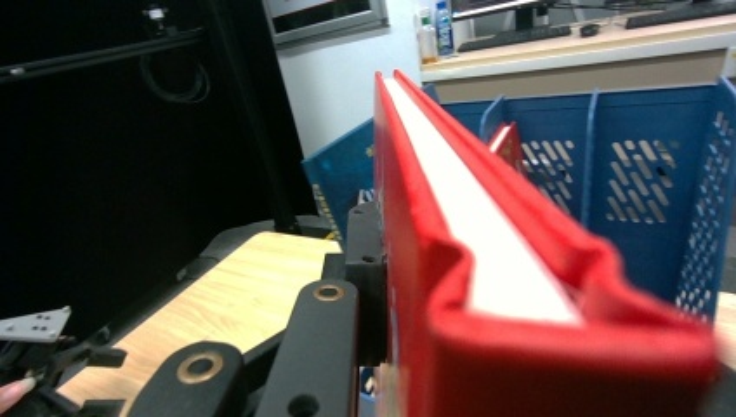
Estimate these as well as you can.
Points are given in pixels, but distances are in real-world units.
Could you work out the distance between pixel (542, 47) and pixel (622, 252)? 4.0 ft.
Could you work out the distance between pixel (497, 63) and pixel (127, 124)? 4.6 ft.
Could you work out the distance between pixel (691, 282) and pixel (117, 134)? 5.5 ft.
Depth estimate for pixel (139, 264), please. 5.2 ft.
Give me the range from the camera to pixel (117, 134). 4.6 ft.
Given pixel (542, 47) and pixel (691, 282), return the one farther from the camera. Pixel (542, 47).
